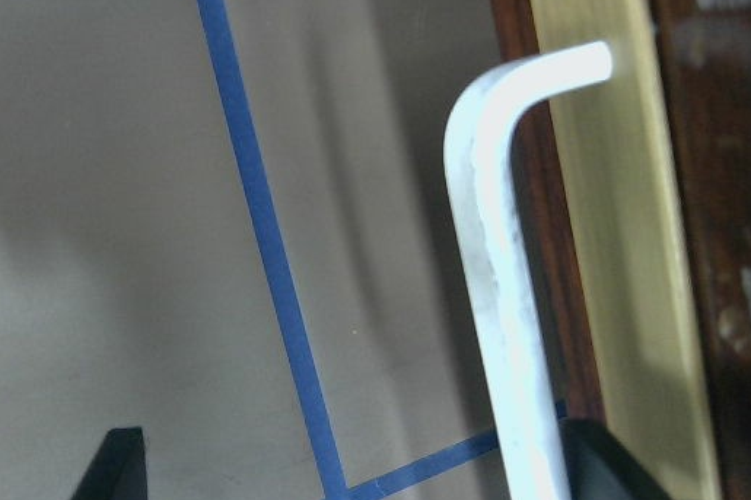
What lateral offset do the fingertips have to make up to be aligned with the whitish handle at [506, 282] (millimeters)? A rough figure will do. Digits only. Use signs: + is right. +31
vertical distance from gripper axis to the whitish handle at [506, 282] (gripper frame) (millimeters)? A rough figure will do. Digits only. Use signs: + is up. +42
